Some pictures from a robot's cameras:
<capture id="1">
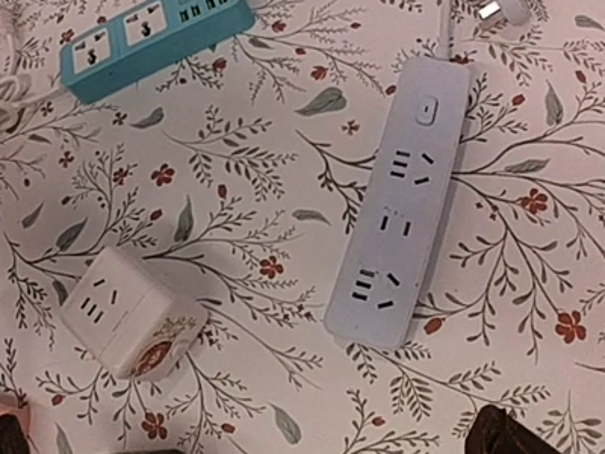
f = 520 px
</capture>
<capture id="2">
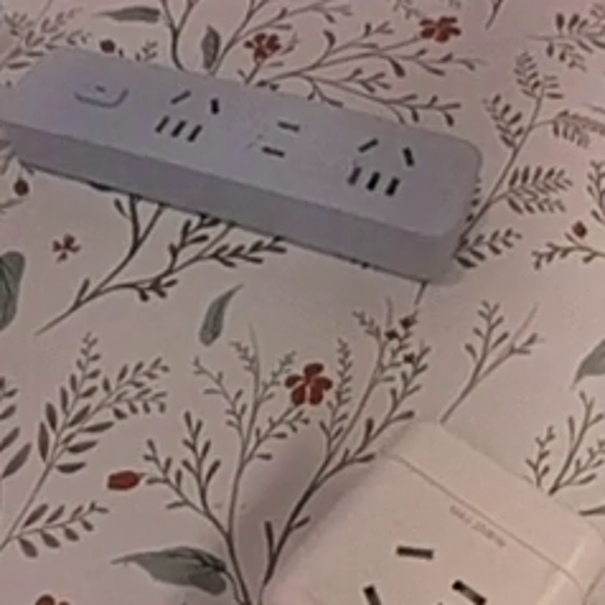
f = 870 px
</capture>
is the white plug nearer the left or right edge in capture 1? left
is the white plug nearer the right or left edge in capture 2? right
